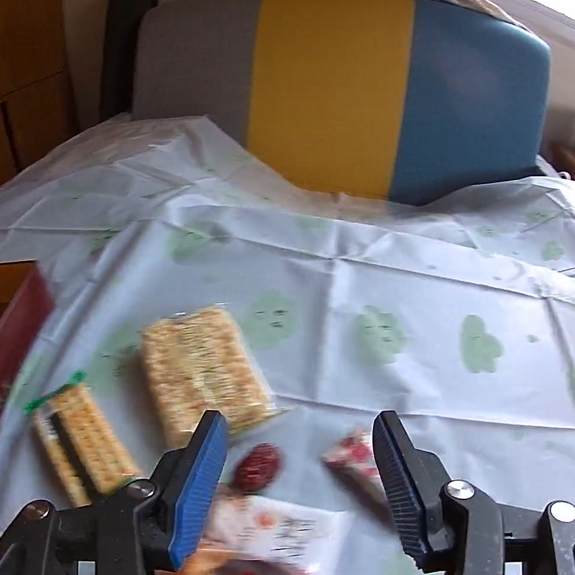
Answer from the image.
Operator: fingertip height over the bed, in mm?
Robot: The tips are 105 millimeters up.
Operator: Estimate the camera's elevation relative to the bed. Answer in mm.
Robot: The camera is at 225 millimeters.
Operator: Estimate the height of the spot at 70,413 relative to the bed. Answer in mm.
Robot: It's 20 millimeters up.
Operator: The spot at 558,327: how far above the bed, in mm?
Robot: Its height is 0 millimeters.
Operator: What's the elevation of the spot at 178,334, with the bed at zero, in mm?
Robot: Its height is 22 millimeters.
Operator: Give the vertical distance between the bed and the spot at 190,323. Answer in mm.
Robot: It's 21 millimeters up.
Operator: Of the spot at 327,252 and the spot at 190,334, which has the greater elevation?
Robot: It's the spot at 190,334.
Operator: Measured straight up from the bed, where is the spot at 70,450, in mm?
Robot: It's 20 millimeters up.
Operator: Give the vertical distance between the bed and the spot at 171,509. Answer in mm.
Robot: Its height is 147 millimeters.
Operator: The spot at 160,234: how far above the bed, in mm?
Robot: Its height is 15 millimeters.
